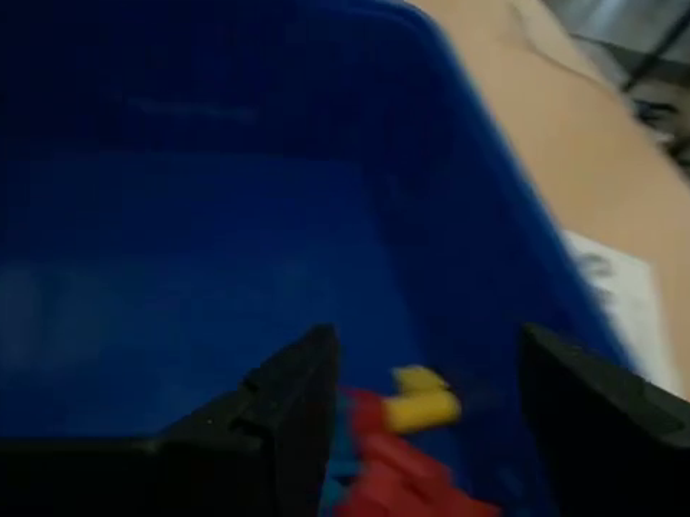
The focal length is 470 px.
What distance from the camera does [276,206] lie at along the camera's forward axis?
0.52m

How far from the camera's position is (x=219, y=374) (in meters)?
0.40

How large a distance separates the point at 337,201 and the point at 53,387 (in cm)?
32.9

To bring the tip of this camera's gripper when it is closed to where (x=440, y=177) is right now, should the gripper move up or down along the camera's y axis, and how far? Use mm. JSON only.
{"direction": "up", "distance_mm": 95}

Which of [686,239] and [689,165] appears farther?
[689,165]

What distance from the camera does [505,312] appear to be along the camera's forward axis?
35.9 cm

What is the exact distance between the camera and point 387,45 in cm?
47.3

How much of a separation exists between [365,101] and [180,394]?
354 mm

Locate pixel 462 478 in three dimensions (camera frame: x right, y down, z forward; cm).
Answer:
(10.4, 19.5, 40.5)

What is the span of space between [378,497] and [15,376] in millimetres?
283

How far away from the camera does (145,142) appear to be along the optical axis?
1.637ft

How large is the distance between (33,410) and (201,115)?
30.1 centimetres

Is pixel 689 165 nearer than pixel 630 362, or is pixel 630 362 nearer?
pixel 630 362

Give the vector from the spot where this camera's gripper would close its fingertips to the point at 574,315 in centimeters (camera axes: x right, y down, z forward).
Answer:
(13.5, 1.9, 19.4)

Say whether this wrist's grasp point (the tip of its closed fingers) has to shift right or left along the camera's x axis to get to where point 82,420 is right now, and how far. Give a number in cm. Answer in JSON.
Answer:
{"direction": "left", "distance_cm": 20.9}

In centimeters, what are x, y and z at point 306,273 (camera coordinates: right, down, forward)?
(-3.8, 1.5, 48.8)

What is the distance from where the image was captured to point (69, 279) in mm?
408

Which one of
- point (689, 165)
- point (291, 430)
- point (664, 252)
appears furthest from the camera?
point (689, 165)

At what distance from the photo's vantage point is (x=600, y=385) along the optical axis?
6.9 centimetres

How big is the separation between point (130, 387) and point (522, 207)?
33.2cm

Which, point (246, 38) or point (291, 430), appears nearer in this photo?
point (291, 430)

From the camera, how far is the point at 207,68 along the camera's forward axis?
44.8 centimetres

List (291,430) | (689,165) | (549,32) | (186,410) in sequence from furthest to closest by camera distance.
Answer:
(689,165)
(549,32)
(186,410)
(291,430)

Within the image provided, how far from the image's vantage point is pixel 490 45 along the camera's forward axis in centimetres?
100.1

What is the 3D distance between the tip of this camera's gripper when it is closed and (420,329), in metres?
0.37

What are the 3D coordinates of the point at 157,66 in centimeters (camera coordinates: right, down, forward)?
(-16.9, -17.4, 43.5)

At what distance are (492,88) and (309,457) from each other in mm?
924
